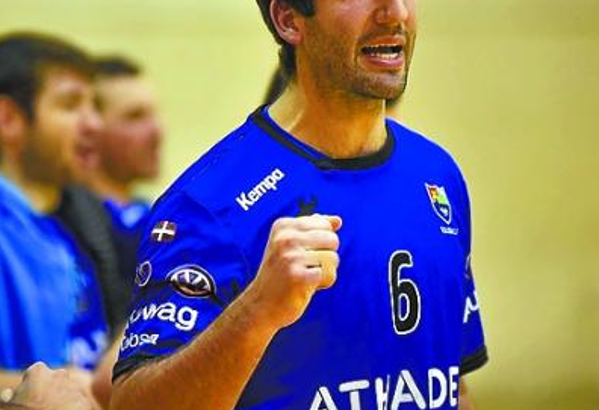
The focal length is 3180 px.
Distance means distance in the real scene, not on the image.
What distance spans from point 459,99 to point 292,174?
9.54m

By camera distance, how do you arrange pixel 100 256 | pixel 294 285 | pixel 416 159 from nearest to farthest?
1. pixel 294 285
2. pixel 416 159
3. pixel 100 256

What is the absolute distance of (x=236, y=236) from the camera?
6.09 metres

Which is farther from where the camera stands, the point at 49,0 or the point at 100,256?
the point at 49,0

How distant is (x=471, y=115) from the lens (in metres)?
15.9

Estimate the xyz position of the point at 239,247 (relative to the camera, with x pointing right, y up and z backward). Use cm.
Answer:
(-11, -8, -607)

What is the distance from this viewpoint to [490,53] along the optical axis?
625 inches

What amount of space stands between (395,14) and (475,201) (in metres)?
9.79

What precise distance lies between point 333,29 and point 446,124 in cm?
944

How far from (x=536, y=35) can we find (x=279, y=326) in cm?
1051

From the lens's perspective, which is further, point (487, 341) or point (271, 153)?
point (487, 341)

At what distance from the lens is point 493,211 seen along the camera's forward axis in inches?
632

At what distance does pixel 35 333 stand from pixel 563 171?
6447 mm

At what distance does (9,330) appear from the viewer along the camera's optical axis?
33.3 feet

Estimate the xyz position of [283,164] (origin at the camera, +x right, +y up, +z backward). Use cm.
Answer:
(-3, 8, -637)

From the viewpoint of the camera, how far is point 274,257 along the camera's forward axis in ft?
18.3

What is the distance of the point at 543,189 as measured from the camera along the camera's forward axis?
1623 cm

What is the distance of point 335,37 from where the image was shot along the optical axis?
20.9 feet

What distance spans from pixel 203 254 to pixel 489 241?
1013 centimetres

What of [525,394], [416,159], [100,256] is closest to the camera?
[416,159]

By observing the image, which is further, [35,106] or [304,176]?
[35,106]

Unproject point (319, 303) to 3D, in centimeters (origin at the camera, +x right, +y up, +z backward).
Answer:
(4, -19, -619)

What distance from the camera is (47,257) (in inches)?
427
